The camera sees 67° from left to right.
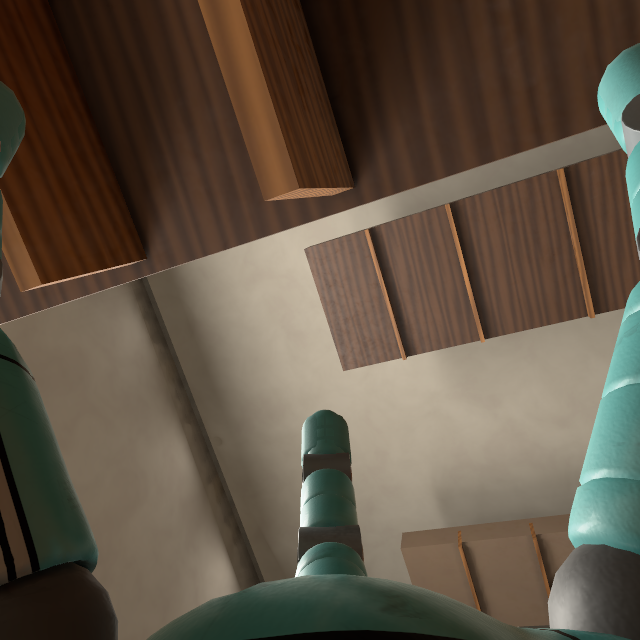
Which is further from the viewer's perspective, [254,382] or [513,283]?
[254,382]

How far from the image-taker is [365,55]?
74.4cm

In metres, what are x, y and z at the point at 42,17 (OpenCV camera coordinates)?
(-0.468, -0.510, 0.817)

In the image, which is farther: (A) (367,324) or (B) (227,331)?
(B) (227,331)

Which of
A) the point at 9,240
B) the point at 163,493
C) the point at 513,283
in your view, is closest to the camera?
the point at 9,240

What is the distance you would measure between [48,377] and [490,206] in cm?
251.8

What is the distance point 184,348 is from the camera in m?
3.615

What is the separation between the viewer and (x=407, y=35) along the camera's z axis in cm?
72.3

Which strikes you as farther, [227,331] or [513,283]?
[227,331]

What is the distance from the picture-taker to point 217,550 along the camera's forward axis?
377.0cm

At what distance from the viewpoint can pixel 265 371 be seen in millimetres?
3502

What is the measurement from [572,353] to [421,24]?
8.930ft

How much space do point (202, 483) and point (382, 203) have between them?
252.3 cm

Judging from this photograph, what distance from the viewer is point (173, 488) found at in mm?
3470

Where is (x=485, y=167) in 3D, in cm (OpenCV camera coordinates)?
(96.0, -88.4, 281.0)

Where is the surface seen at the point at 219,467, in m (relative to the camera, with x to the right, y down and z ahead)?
(-0.831, 1.220, 4.008)

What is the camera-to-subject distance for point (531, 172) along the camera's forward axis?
2.760 metres

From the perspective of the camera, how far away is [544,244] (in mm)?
2262

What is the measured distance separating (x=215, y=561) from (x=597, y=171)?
3586 millimetres

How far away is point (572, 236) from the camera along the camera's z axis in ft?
7.207

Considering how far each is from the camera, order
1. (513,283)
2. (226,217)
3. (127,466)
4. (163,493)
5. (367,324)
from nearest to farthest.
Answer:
(226,217), (513,283), (367,324), (127,466), (163,493)

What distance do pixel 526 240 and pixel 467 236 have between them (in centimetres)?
26.7

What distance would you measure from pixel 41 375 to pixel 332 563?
118.16 inches
